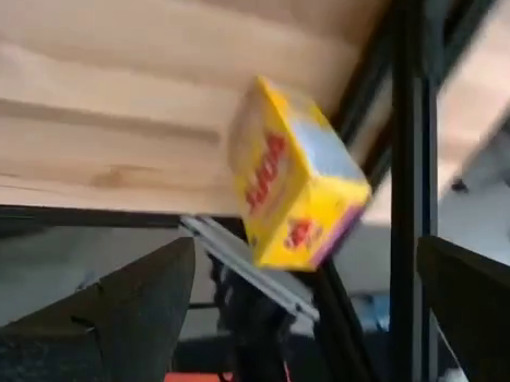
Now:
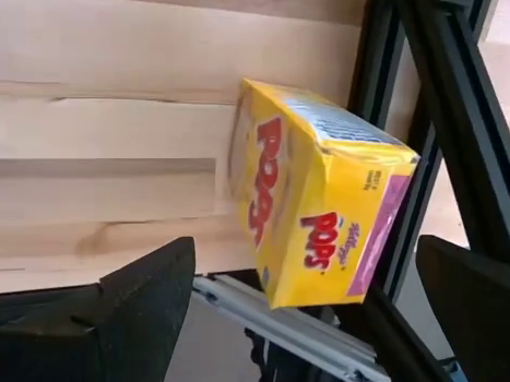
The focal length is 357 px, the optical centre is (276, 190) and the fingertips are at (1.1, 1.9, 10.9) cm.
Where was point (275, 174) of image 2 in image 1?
[273, 175]
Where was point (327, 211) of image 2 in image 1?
[306, 218]
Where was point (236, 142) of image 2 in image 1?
[241, 129]
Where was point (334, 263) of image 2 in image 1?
[302, 247]
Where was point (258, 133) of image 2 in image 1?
[264, 135]
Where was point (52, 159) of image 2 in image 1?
[87, 113]
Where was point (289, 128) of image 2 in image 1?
[291, 150]
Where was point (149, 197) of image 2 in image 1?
[159, 152]
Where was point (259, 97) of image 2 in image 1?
[270, 106]
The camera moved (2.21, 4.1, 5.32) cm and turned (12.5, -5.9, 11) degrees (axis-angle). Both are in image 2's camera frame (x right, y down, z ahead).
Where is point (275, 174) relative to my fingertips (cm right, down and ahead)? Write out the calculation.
Same point in image 1: (273, 175)
Lens distortion: small
Without the rotation = (273, 175) rotated by (-12.5, 5.9, -11) degrees = (315, 251)
Disparity in y = 251 - 174 = 77 px
Pixels from centre = 251 - 190 = 61 px
Depth = (focal length × move down - pixels from centre × move ahead) / disparity = (357 × 4.1 - 61 × 5.32) / 77 = (1463.7 - 324.52) / 77 = 1139.18 / 77 = 14.8 cm
Right of the camera = (x - centre x) × depth / focal length = (275 - 276) × 14.8 / 357 = 0.0 cm
Down from the camera = (y - centre y) × depth / focal length = (174 - 190) × 14.8 / 357 = -0.7 cm
From the fingertips = (right, down, depth) - fingertips = (0.0, -0.7, 14.8) - (1.1, 1.9, 10.9) = (-1.1, -2.6, 3.9) cm
Between the fingers? no
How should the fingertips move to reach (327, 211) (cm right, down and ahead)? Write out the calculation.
Same point in image 1: (306, 218)
Lens distortion: small
Without the rotation = (306, 218) rotated by (-12.5, 5.9, -11) degrees = (358, 289)
Disparity in y = 289 - 211 = 78 px
Pixels from centre = 289 - 190 = 99 px
Depth = (focal length × move down - pixels from centre × move ahead) / disparity = (357 × 4.1 - 99 × 5.32) / 78 = (1463.7 - 526.68) / 78 = 937.02 / 78 = 12.0 cm
Right of the camera = (x - centre x) × depth / focal length = (327 - 276) × 12.0 / 357 = 1.7 cm
Down from the camera = (y - centre y) × depth / focal length = (211 - 190) × 12.0 / 357 = 0.7 cm
From the fingertips = (right, down, depth) - fingertips = (1.7, 0.7, 12.0) - (1.1, 1.9, 10.9) = (0.6, -1.2, 1.1) cm
Between the fingers? maybe
